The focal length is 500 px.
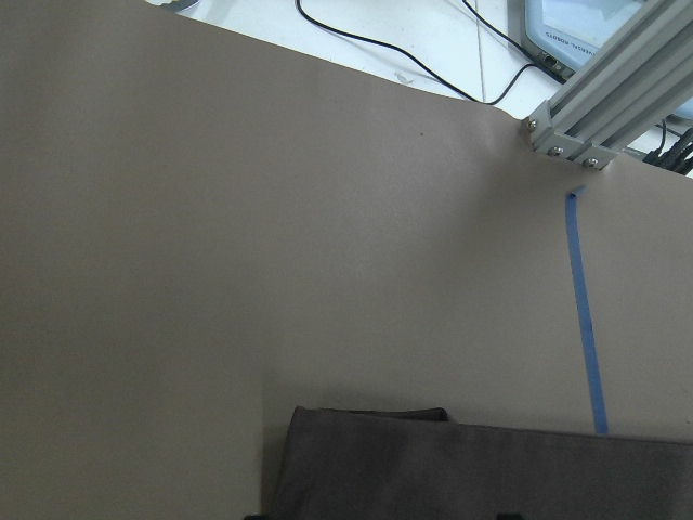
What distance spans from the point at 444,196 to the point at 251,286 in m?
0.15

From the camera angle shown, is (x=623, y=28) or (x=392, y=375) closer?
(x=392, y=375)

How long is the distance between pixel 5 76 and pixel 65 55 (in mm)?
34

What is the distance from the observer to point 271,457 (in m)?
0.24

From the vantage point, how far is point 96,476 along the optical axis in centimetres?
21.3

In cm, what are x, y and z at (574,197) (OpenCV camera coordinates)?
(17.2, -4.9, 38.1)

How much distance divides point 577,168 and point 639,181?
65mm

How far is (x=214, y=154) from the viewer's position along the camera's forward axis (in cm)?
29.4

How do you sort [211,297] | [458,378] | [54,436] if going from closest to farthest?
[54,436] < [211,297] < [458,378]

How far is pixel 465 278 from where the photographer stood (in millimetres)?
318

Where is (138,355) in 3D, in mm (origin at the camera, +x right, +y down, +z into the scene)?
(-98, 44, 237)

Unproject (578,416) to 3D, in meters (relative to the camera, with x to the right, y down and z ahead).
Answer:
(0.140, 0.093, 0.305)

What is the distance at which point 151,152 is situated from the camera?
0.28 m

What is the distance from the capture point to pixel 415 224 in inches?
12.67

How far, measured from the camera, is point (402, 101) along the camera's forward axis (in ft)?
1.19

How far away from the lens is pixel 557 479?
0.925 feet

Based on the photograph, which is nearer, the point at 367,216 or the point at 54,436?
the point at 54,436

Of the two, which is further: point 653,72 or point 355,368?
point 653,72

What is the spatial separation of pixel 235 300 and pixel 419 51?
0.41 m

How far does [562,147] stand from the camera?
0.38 metres

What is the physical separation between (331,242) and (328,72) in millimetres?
132

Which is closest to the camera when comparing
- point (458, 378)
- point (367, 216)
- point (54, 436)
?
point (54, 436)

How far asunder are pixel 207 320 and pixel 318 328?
0.192 feet
